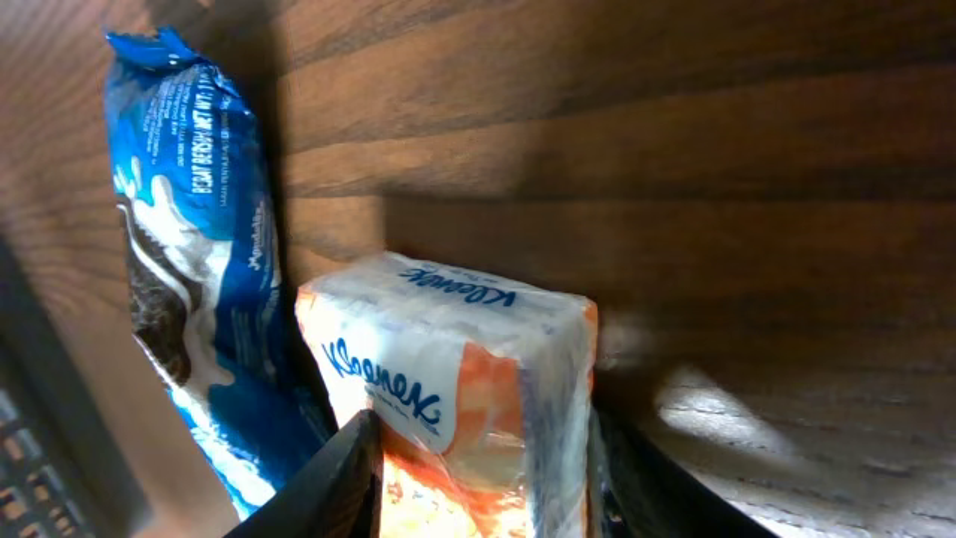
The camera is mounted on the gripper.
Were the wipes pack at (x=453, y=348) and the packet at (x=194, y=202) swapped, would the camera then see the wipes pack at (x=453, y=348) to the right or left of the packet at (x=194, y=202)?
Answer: Left.
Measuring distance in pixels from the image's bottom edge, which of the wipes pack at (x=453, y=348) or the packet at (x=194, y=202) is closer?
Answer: The wipes pack.
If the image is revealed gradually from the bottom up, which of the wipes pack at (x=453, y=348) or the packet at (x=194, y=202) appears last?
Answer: The packet.
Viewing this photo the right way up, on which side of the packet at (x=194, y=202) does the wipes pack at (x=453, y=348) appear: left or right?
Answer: Right.
